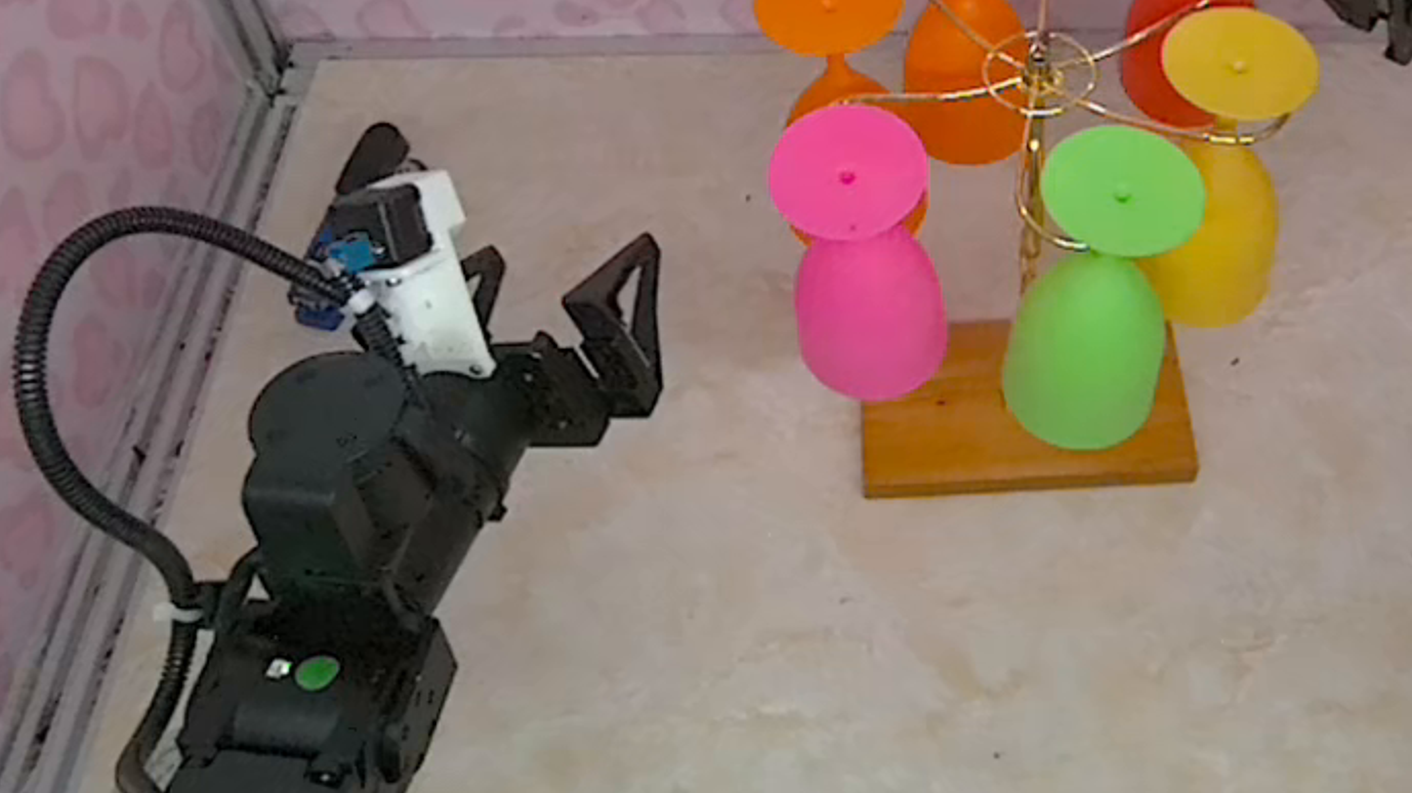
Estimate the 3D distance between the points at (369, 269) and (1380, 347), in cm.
68.5
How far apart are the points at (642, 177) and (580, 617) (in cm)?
34.5
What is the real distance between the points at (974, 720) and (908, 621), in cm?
7.3
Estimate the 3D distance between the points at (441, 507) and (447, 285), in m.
0.093
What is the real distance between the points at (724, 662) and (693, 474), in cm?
13.1
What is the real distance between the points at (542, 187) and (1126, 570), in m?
0.505
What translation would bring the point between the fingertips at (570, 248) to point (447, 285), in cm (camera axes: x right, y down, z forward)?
-2.9, 1.1, -10.6
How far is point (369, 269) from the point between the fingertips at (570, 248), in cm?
14.1
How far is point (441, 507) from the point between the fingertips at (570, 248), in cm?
16.6
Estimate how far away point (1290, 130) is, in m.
0.727
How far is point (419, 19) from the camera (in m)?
1.246
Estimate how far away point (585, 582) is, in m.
0.944
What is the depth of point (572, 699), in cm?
89.5
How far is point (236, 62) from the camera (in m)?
1.234
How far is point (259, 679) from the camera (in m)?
0.571
